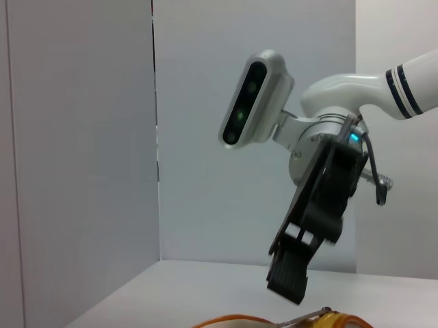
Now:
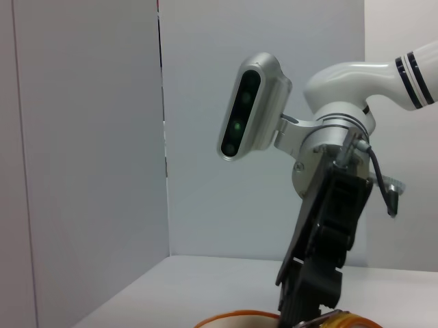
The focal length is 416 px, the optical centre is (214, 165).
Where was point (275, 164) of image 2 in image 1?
[267, 168]
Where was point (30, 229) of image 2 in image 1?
[23, 230]
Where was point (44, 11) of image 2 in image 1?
[41, 13]
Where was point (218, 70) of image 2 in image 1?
[212, 75]
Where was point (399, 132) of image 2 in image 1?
[389, 138]
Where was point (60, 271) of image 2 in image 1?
[52, 272]
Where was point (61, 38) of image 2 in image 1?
[58, 41]
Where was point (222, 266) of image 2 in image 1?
[214, 269]
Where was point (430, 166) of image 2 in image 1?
[419, 172]
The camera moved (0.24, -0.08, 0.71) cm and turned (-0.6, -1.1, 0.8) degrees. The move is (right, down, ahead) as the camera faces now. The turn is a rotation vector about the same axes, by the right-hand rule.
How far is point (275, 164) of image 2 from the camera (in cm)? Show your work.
In image 1: (267, 168)
Lens distortion: small
With the camera's turn undone = (267, 168) rotated by (0.6, 1.1, -0.8) degrees = (275, 163)
Parallax in y = 163 - 164 = -1 px, too small to triangulate
Estimated depth: about 85.3 cm
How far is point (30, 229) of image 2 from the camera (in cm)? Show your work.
In image 1: (23, 230)
Lens distortion: small
With the camera's turn undone = (23, 230) rotated by (0.6, 1.1, -0.8) degrees = (34, 228)
Parallax in x = 34 - 30 = 4 px, too small to triangulate
Estimated depth: about 52.0 cm
